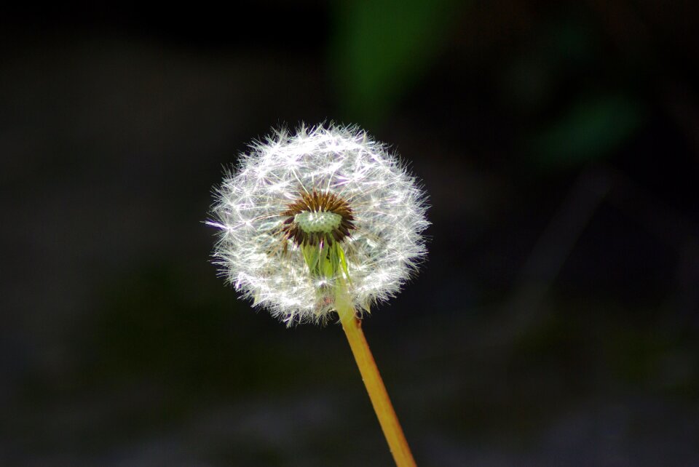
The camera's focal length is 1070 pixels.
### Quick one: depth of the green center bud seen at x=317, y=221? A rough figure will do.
0.22 m

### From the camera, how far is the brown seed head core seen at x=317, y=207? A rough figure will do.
0.22 m

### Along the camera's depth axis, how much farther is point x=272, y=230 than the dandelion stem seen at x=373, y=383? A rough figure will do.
0.06 m

